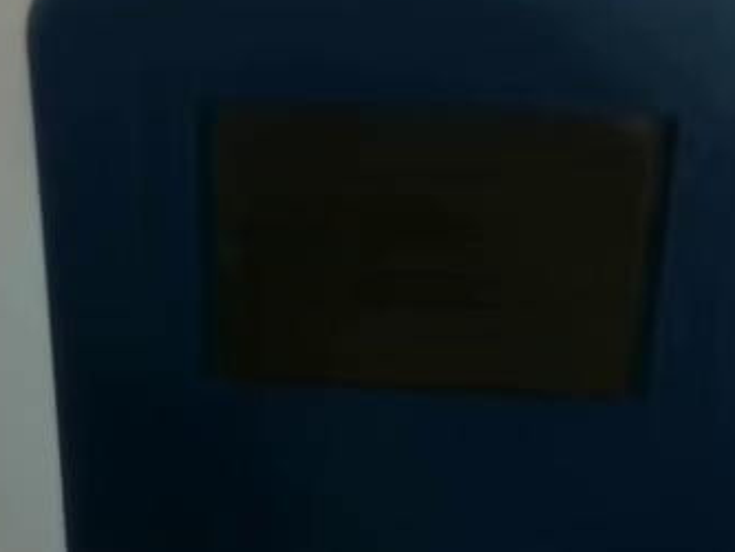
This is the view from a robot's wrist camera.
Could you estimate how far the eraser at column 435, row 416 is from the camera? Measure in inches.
3.7
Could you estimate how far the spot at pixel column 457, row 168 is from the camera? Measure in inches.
3.5
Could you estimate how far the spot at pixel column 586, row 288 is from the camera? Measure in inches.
3.6
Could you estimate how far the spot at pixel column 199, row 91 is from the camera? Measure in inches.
3.5
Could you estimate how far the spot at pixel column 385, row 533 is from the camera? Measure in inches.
3.8
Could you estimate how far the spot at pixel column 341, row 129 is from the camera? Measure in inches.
3.5
